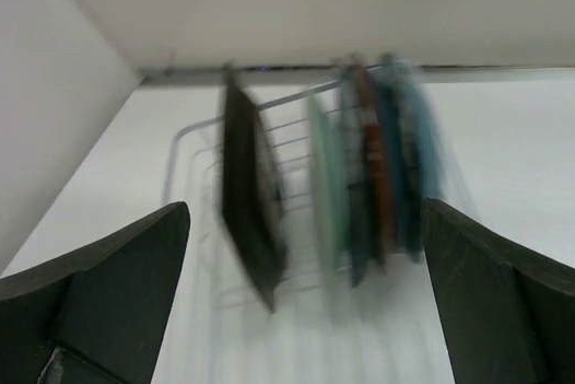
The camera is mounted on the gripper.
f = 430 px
1. Which way to the rack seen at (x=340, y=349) from the tool tip, left or right?
Right
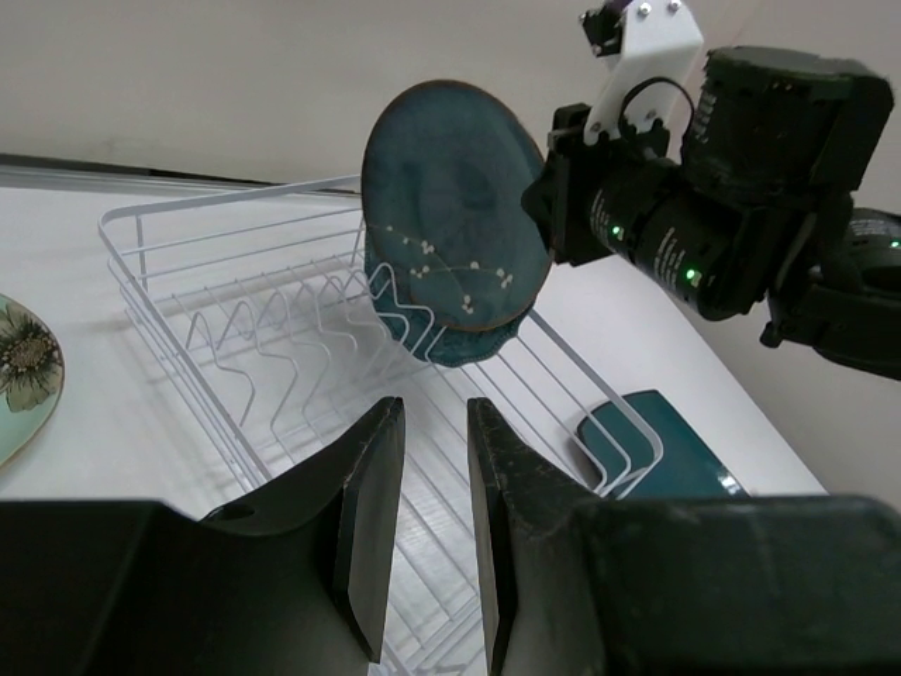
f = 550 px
2. Which way to the pale green plate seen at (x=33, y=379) from the tool tip, left or right?
Left
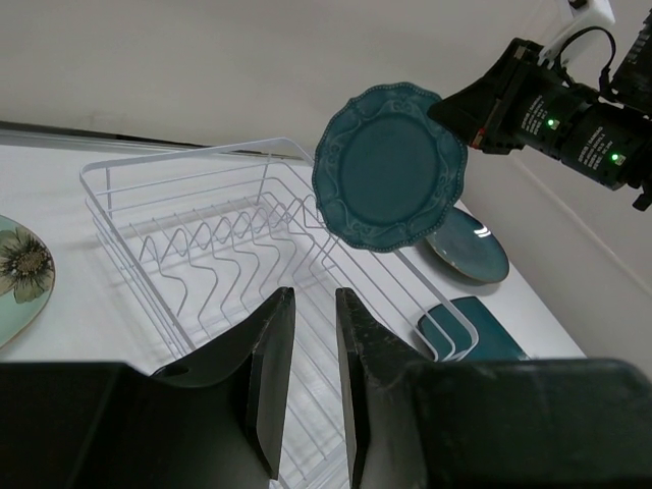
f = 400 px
3. Which way to the green plate seen at (x=25, y=259) from the tool tip, left or right?
Left
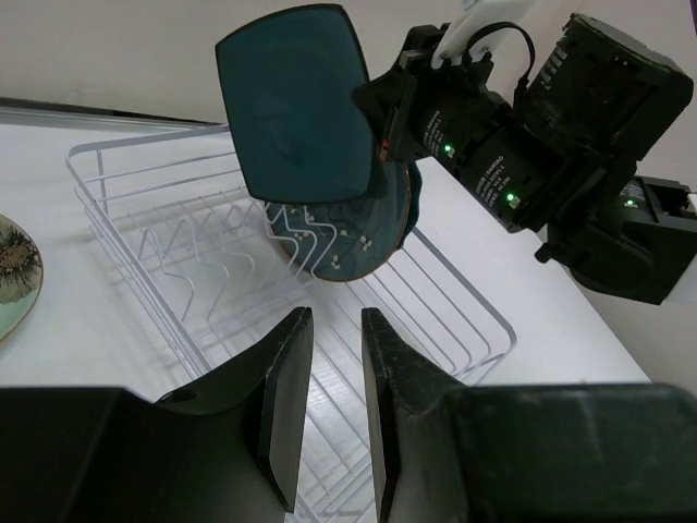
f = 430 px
4. Which way to the rack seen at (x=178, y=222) from the tool tip, left or right?
Left
